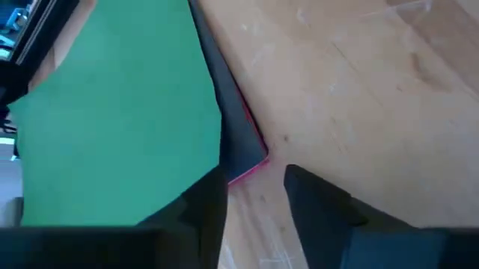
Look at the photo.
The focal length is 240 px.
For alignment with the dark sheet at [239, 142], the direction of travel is left.
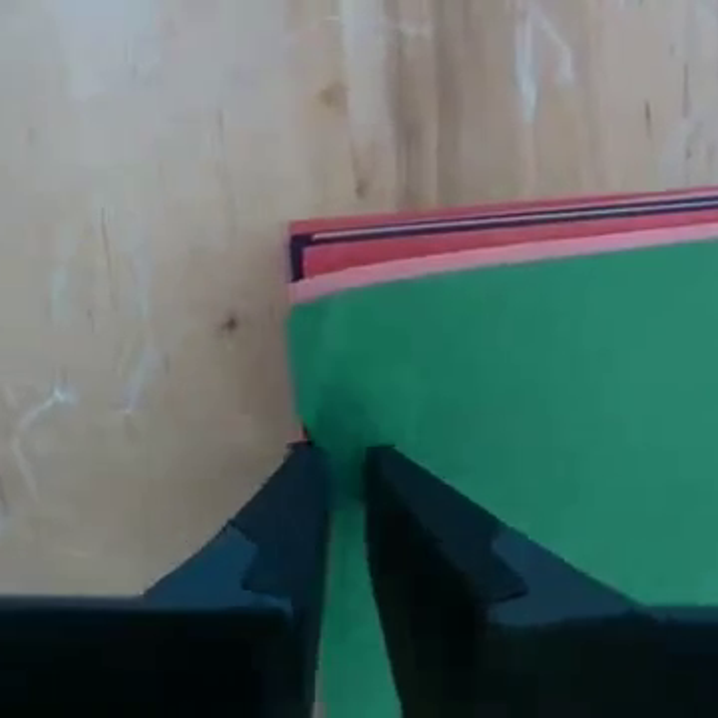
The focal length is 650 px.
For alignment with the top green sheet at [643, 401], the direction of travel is right.
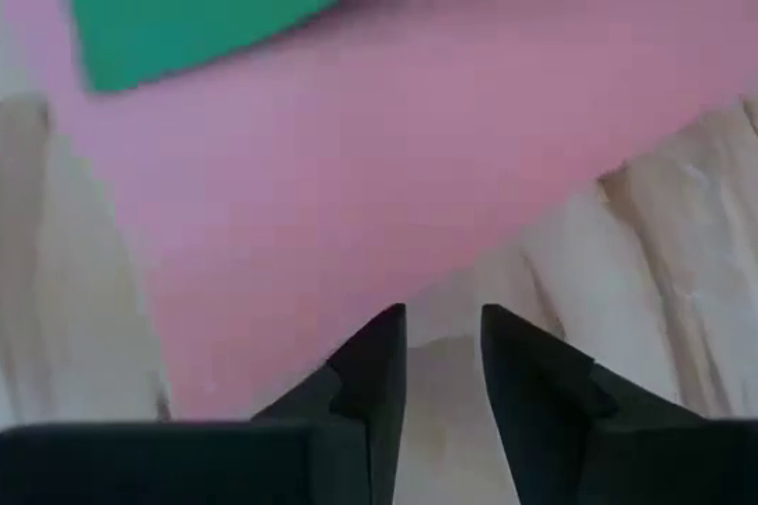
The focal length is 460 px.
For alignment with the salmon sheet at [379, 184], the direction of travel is left.
